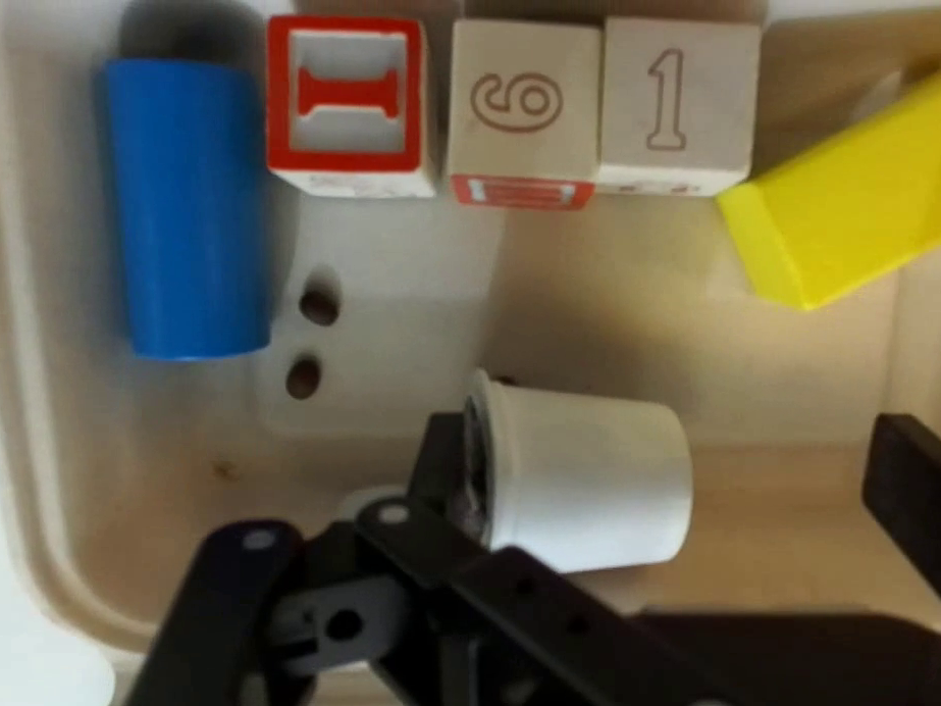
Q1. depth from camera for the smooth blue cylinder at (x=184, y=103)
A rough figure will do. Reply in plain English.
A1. The z-distance from the camera to the smooth blue cylinder at (x=184, y=103) is 0.15 metres.

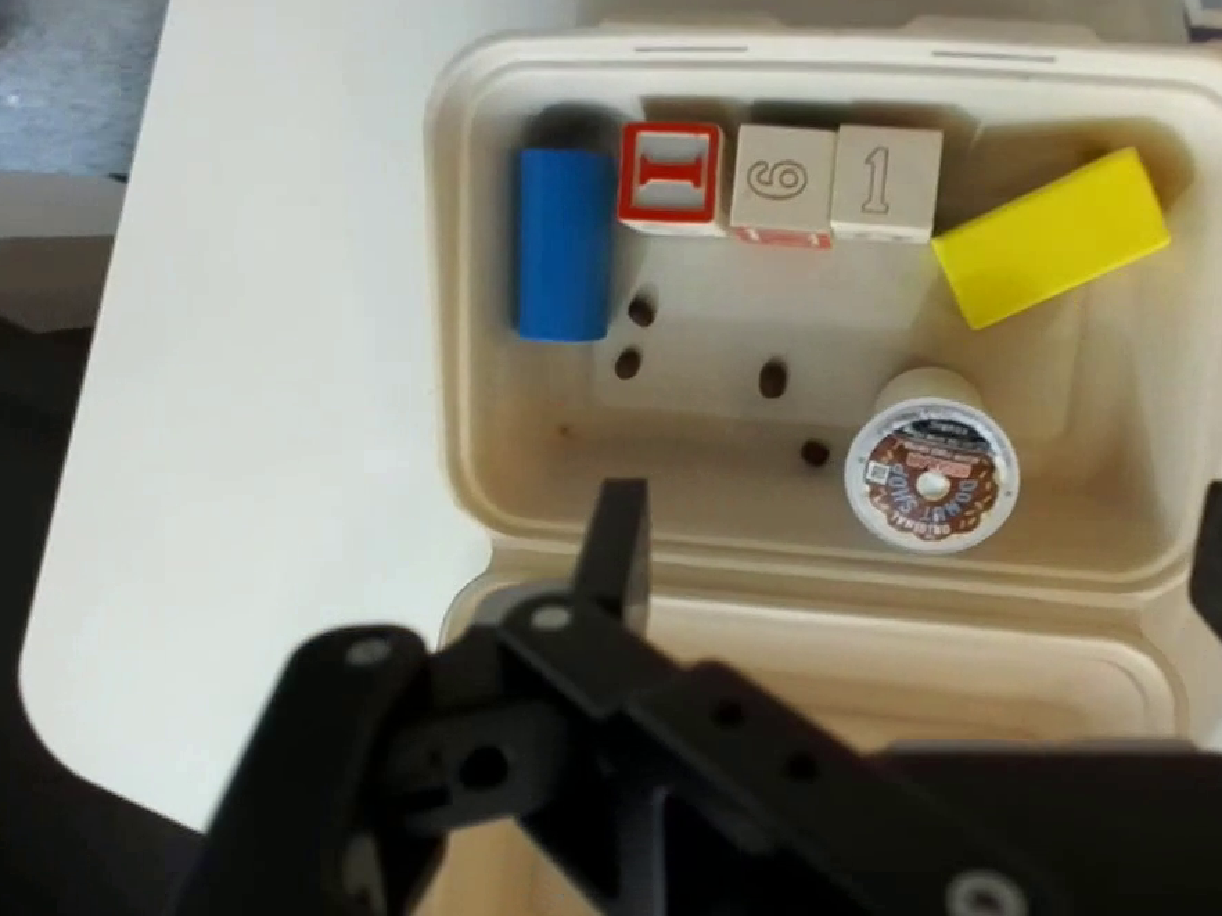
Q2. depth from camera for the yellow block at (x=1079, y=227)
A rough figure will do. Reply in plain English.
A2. The z-distance from the camera to the yellow block at (x=1079, y=227) is 0.29 metres.

